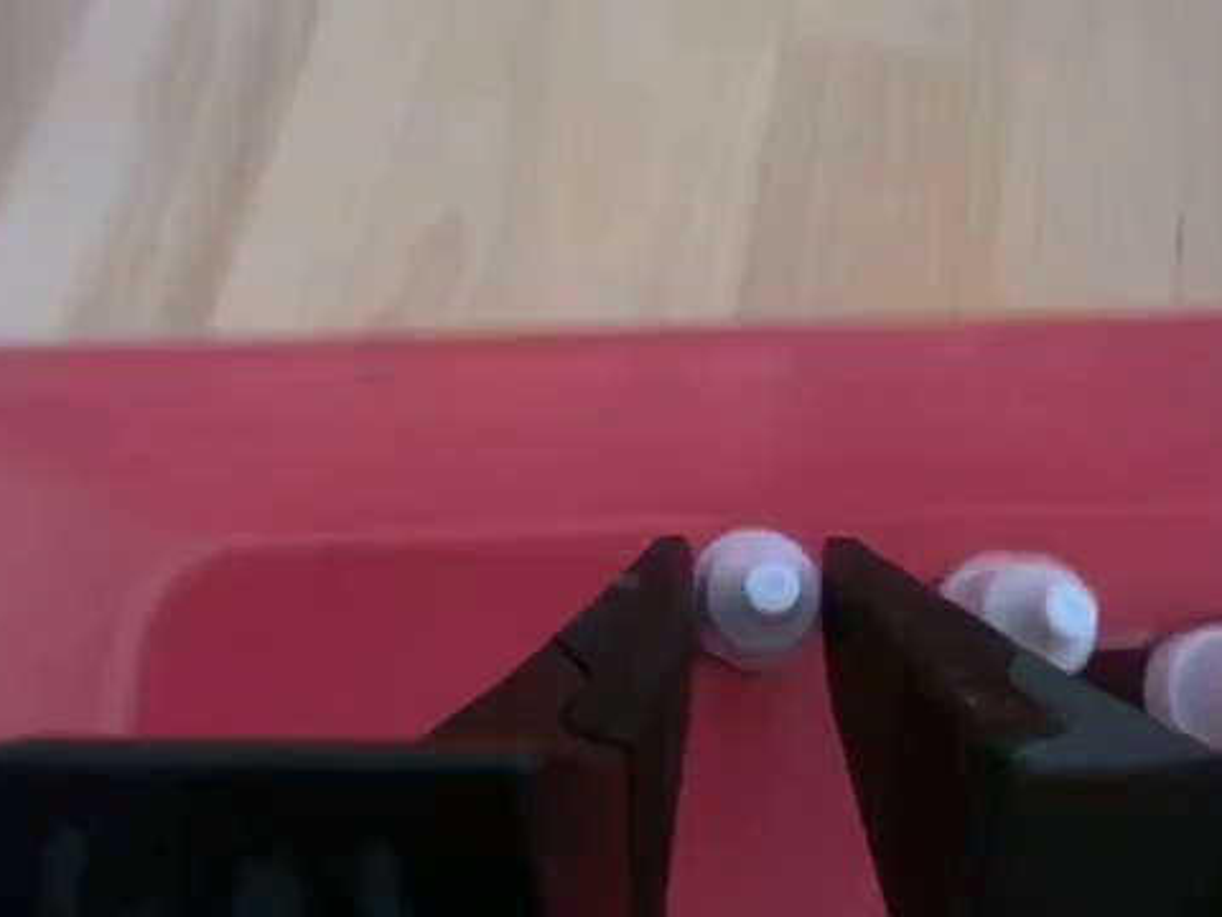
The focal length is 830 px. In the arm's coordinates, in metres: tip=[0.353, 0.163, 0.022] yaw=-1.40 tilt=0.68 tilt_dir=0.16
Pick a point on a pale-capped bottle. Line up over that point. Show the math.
Pale-capped bottle: at (754, 594)
Spot straight below the gripper: (758, 598)
Gap right in the image ≈ -0.001 m
Gap up in the image ≈ -0.001 m
Image right, in the arm's axes = (cos(yaw), sin(yaw)) = (cos(-1.40), sin(-1.40)) = (0.170, -0.985)
Image up, in the arm's axes = (-sin(yaw), cos(yaw)) = (0.985, 0.170)
Move = gap right × image right + gap up × image up = -0.001 × (0.170, -0.985) + (-0.001) × (0.985, 0.170) = (-0.001, 0.001) m
Target = tip + move = (0.353, 0.163) + (-0.001, 0.001) = (0.352, 0.164) m
Distance to move = √((-0.001)² + 0.001²) = 0.001 m
Lined up before moving (within 0.02 m)? 0.001 < 0.02, so yes
